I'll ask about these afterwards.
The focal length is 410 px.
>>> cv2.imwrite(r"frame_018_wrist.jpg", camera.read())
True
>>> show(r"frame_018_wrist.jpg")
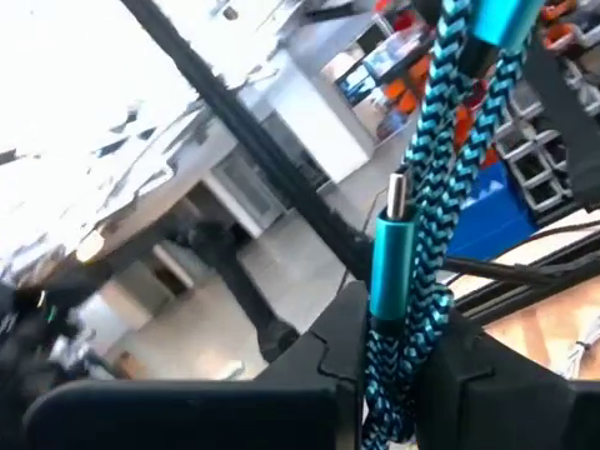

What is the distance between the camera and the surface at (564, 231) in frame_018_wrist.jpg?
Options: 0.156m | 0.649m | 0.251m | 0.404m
0.649m
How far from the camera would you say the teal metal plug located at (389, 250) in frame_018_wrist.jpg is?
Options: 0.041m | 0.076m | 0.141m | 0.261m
0.076m
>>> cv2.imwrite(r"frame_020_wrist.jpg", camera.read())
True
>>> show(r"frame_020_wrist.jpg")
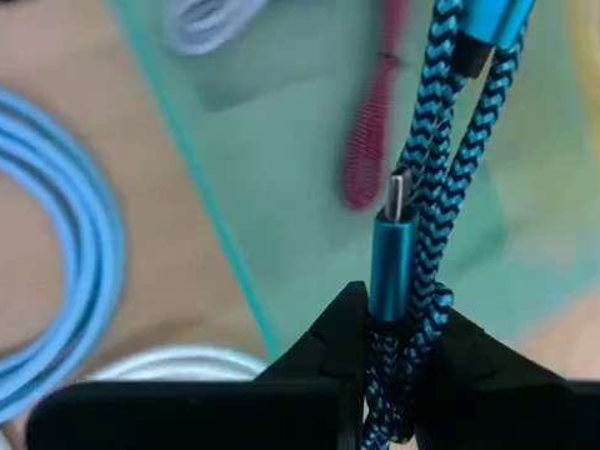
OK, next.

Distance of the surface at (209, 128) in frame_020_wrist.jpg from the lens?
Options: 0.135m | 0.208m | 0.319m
0.208m
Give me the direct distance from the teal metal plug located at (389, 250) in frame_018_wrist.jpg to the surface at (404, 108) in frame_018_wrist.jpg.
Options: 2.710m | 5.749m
2.710m
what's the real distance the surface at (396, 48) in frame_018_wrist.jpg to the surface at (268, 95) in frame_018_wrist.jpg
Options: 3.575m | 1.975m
3.575m
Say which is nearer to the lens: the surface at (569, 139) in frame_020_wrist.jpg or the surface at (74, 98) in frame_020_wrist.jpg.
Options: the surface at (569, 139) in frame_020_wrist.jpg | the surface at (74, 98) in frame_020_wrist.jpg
the surface at (74, 98) in frame_020_wrist.jpg
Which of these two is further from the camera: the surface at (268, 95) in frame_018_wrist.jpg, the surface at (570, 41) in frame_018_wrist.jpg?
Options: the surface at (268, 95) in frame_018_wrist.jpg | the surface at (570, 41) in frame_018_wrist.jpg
the surface at (268, 95) in frame_018_wrist.jpg
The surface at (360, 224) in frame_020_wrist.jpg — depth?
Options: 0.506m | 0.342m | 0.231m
0.231m
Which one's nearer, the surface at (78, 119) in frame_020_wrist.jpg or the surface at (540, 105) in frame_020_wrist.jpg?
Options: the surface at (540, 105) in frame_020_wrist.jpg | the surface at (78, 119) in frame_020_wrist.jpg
the surface at (78, 119) in frame_020_wrist.jpg
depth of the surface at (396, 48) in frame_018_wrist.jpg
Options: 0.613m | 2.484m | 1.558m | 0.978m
2.484m
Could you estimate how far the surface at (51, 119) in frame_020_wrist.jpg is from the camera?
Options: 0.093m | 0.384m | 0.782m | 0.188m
0.188m
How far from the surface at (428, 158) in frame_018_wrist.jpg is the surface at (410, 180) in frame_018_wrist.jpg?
0.006m.
